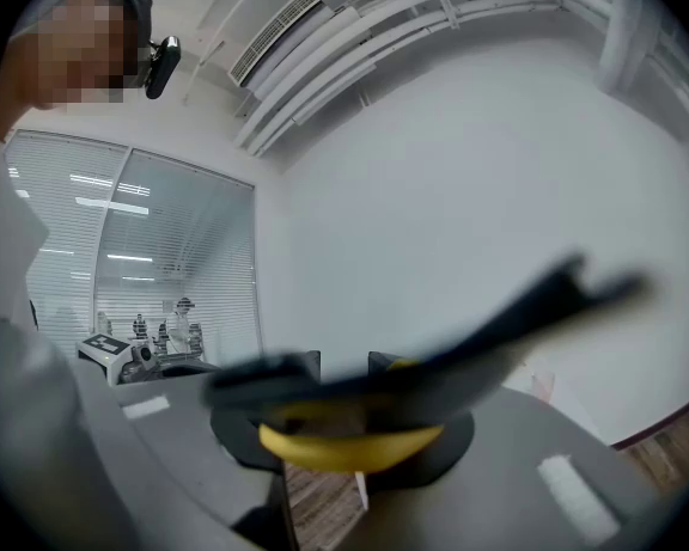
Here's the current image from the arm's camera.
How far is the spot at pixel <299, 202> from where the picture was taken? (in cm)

~136.1 centimeters

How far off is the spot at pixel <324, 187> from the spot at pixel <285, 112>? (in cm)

~65.0 centimeters

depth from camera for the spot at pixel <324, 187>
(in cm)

~119.8 centimeters

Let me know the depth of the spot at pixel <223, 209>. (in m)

~1.091 meters

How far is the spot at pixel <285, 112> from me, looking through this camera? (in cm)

~99.5 centimeters

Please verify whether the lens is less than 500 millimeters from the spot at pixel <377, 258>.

No

